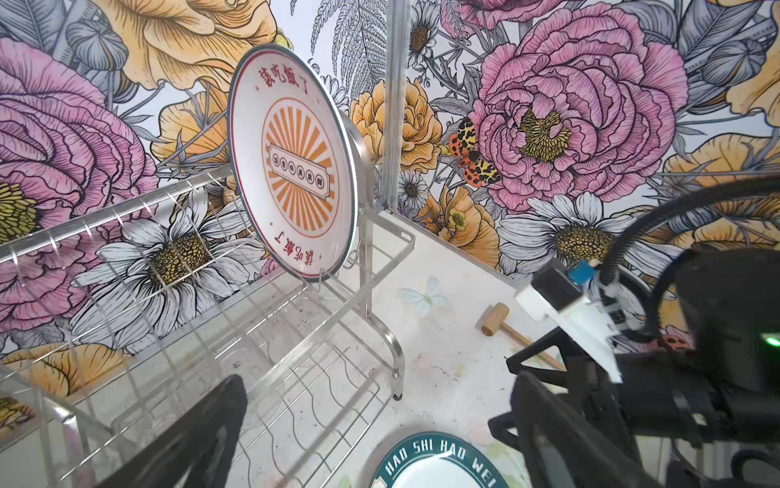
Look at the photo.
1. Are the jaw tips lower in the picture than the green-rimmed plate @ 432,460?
No.
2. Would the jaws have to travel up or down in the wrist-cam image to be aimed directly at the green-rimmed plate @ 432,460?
I'd say down.
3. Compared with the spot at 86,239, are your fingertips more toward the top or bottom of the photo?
The fingertips are closer to the bottom edge than the spot at 86,239.
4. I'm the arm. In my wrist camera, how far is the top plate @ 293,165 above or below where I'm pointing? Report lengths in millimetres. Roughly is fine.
That's 24 mm up, gripper frame.
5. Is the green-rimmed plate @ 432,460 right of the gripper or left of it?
Right, no doubt.
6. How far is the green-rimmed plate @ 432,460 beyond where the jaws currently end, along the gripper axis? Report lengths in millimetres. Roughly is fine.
Approx. 153 mm.
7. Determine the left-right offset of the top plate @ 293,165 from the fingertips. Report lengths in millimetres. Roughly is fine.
Roughly 81 mm to the left.
